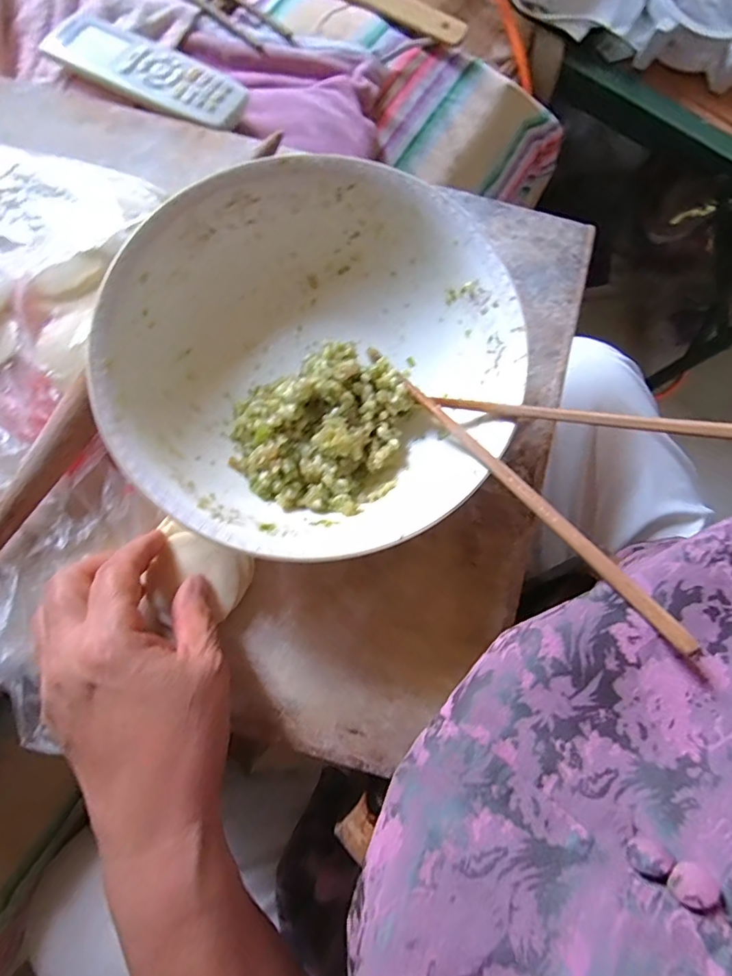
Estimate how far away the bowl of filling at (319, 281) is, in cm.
29.1
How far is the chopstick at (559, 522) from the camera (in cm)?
22.8
